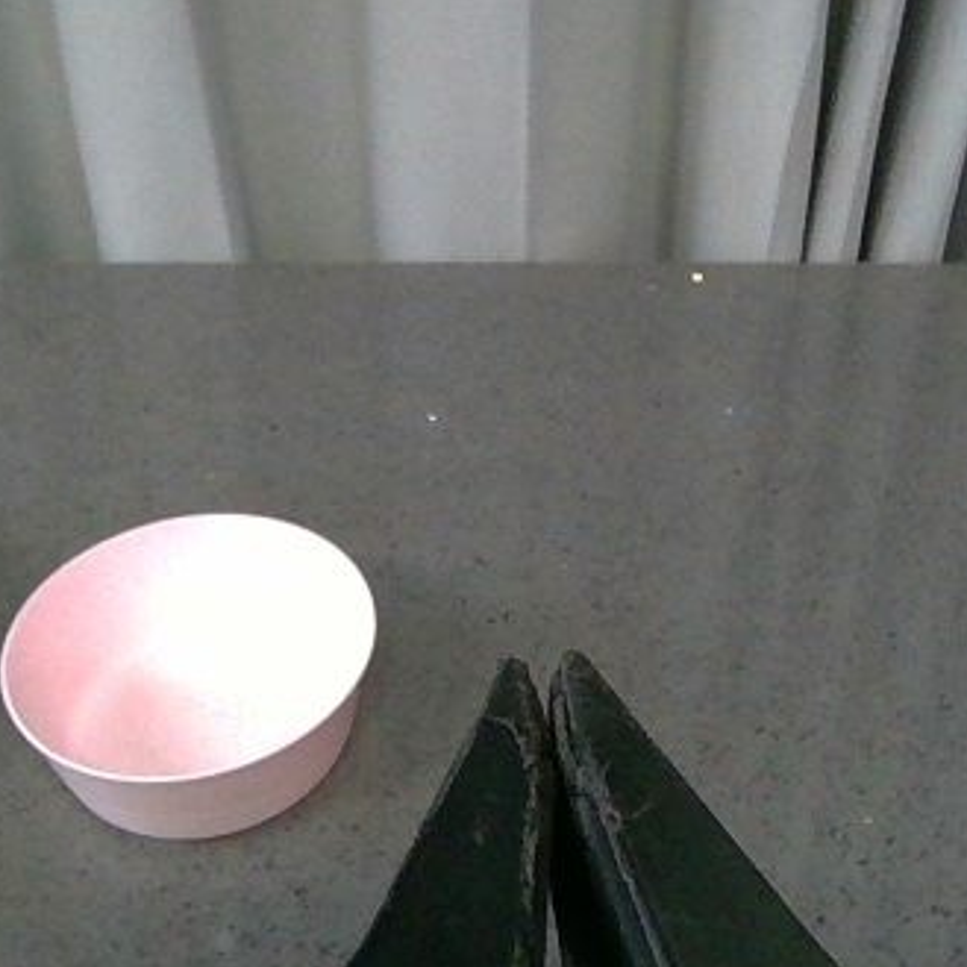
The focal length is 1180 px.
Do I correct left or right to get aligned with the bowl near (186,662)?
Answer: Left.
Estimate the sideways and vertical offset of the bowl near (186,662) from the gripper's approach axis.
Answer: 105 mm left, 217 mm down.
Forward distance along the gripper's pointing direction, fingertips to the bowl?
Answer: 248 mm.
